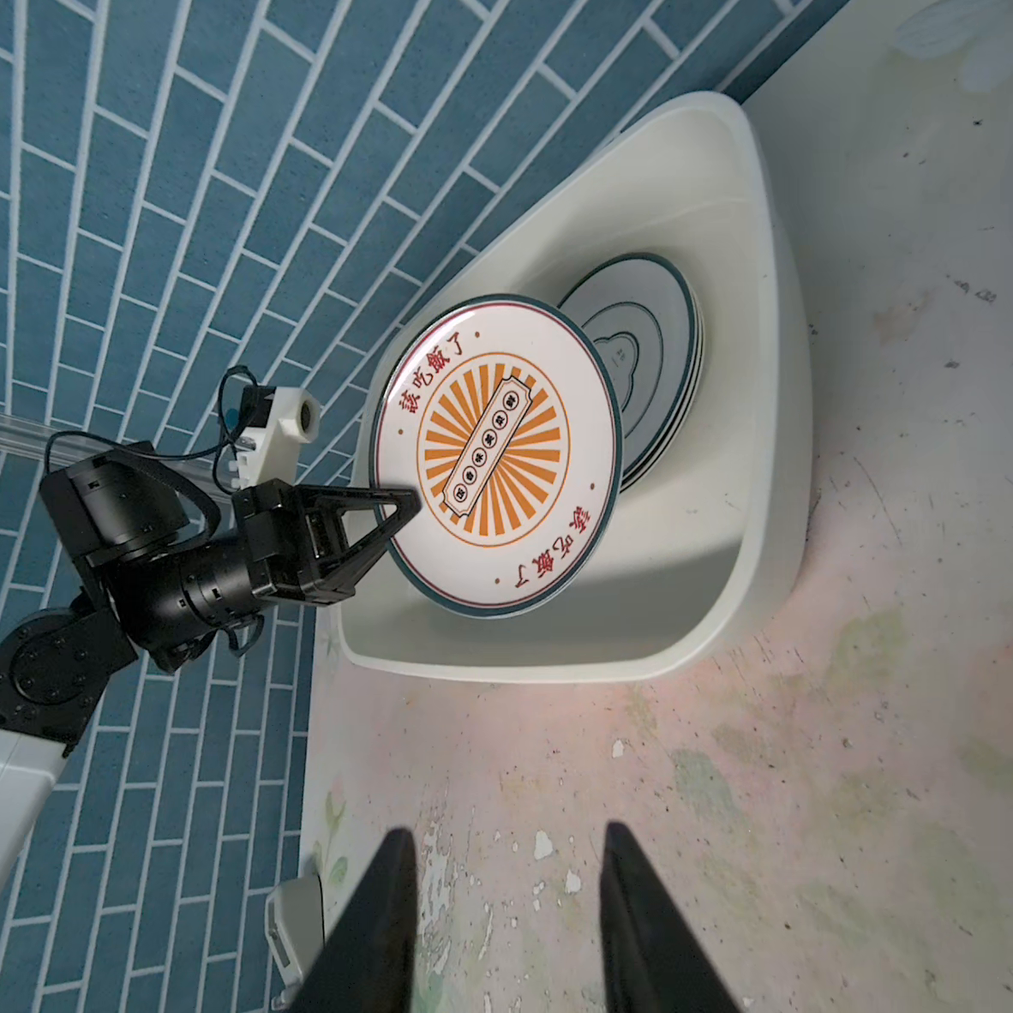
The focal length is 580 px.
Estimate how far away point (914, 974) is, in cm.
24.9
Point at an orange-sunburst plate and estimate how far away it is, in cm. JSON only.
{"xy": [497, 457], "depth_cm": 36.2}
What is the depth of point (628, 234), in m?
0.444
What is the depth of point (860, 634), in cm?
29.3
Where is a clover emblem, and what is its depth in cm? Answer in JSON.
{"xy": [623, 361], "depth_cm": 44.0}
